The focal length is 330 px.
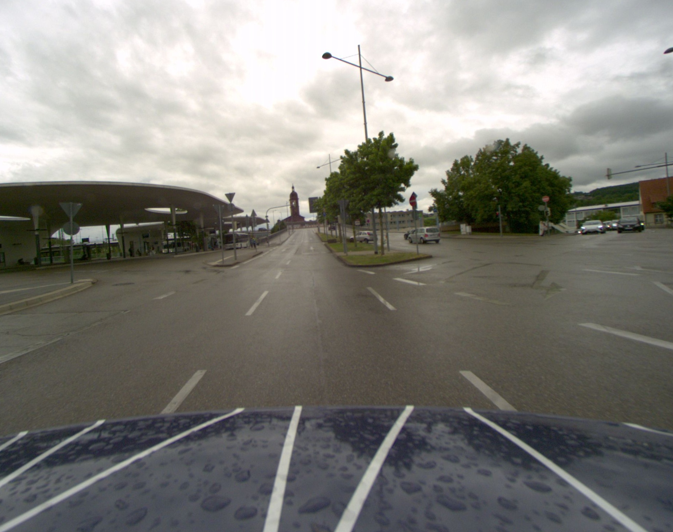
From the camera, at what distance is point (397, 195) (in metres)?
19.0

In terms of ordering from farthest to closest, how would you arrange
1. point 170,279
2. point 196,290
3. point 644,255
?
1. point 644,255
2. point 170,279
3. point 196,290

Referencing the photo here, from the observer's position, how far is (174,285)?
41.2ft

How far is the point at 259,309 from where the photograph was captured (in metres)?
7.93

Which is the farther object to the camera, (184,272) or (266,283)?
(184,272)

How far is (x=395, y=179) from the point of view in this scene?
17902mm

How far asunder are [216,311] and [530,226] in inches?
1930

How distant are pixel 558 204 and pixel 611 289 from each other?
5052 cm

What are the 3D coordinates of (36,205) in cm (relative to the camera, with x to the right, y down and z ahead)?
(-3072, -609, 2990)

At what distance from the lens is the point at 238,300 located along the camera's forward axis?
30.0ft

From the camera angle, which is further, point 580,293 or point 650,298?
point 580,293

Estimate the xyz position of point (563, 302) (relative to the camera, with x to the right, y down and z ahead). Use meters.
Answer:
(4.70, 0.74, 7.63)

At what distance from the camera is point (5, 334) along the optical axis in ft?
19.7

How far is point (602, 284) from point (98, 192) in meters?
36.5

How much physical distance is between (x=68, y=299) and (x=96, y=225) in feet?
201

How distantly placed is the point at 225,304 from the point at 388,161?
1260cm

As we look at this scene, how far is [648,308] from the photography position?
7038 millimetres

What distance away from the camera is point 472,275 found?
1201cm

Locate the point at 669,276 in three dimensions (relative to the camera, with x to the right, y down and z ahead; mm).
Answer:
(9061, 235, 10306)

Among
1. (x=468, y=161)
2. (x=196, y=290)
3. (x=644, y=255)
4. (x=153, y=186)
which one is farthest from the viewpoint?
(x=468, y=161)

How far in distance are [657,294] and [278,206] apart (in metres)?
40.4

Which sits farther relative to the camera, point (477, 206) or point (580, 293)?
point (477, 206)

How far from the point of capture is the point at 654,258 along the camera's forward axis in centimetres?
1434
